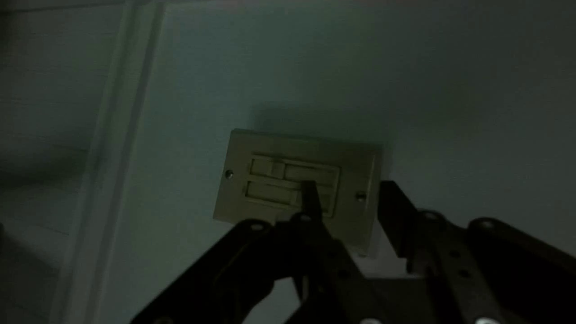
Q1. Could you estimate how far the surface at x=17, y=177 is from the camera? [inches]
A1. 15.3

Q2. Please report the distance between the lens and the surface at x=462, y=193. [inches]
A2. 8.9

Q3. I want to know how far the switch near x=293, y=177 is from the camera. [inches]
A3. 8.7

Q4. Need to know the nearer one: the surface at x=326, y=85 or the surface at x=533, y=213.
A4. surface at x=533, y=213

Q5. Range to the surface at x=191, y=92? [inches]
A5. 12.6

Q6. nearer the camera? the surface at x=72, y=280 or the surface at x=551, y=100
A6. surface at x=551, y=100

Q7. How far does the surface at x=326, y=85 sit from the surface at x=462, y=193? [inches]
A7. 5.1

